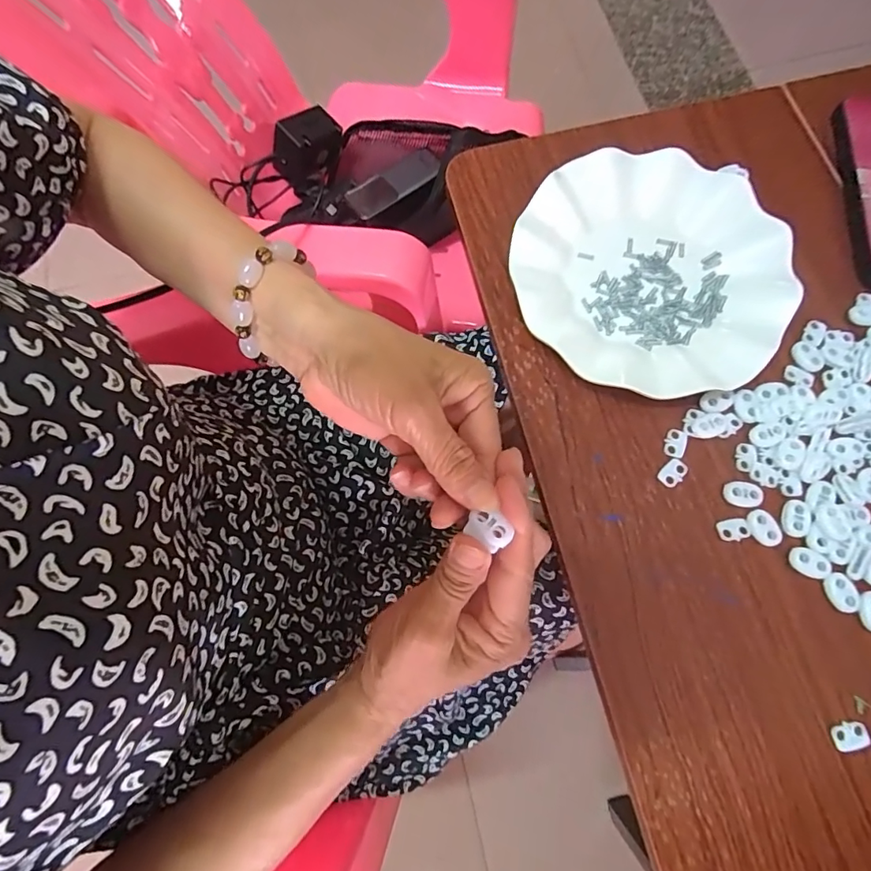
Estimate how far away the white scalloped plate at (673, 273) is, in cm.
34.5
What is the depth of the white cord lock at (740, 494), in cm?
31.0
